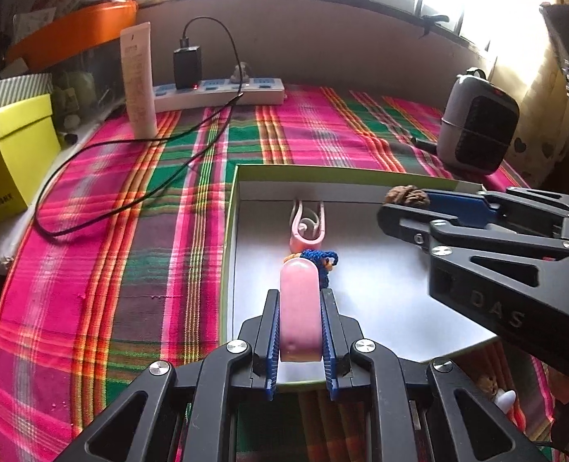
<question>From where this photo was taken, how far away is the power strip at (225, 94), in centimeters?</question>
<answer>32.8 centimetres</answer>
<question>How far away does the plaid cloth at (133, 240) sit from the point where this was shot, in centimeters?</question>
<answer>17.0 centimetres</answer>
<question>What's the distance to the white tube at (137, 79) from the camera position, in centimeters?</question>
<answer>21.3 centimetres</answer>
<question>How far into the scene is the point at (275, 67), counting from the camera, in centimeters?</question>
<answer>46.7 centimetres</answer>
<question>What's the straight distance from the plaid cloth at (133, 240) over to the white tube at (137, 79), in centimeters?</question>
<answer>18.7 centimetres</answer>
<question>the point at (101, 134) vs the grey heater at (479, 125), which is further away</question>
<answer>the point at (101, 134)</answer>
<question>how far away is the grey heater at (479, 125) from the power strip at (225, 94)
In centimeters, please.</question>
<answer>34.8 centimetres</answer>
